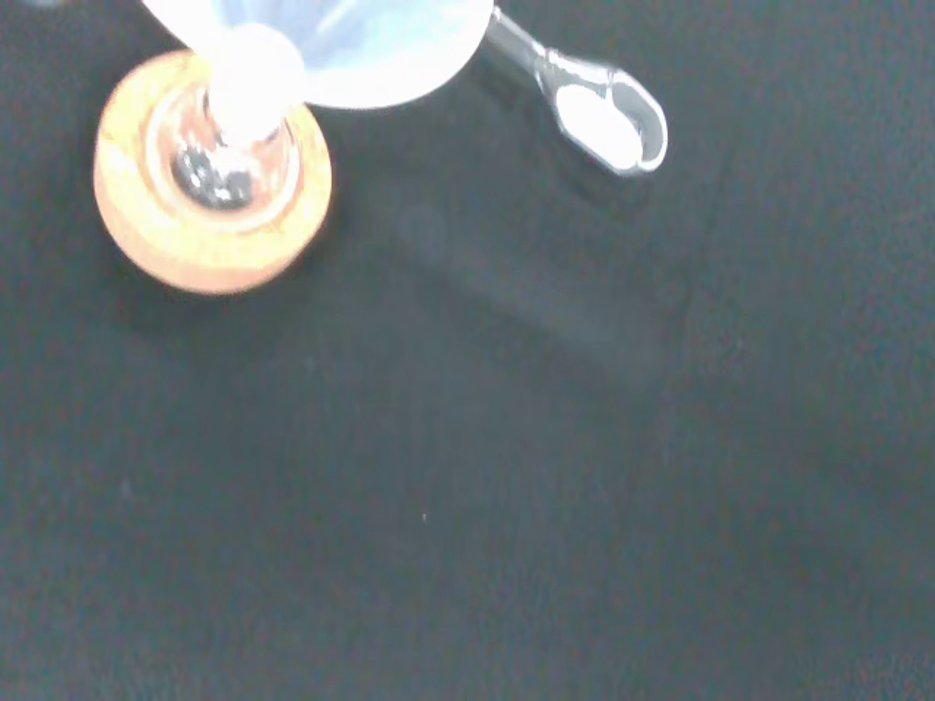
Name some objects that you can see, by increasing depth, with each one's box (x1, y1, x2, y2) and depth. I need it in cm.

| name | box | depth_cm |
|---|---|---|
| round wooden base | [94, 50, 332, 295] | 30.0 |
| small glass jar | [145, 83, 301, 232] | 30.4 |
| clear plastic spoon | [486, 6, 668, 177] | 41.5 |

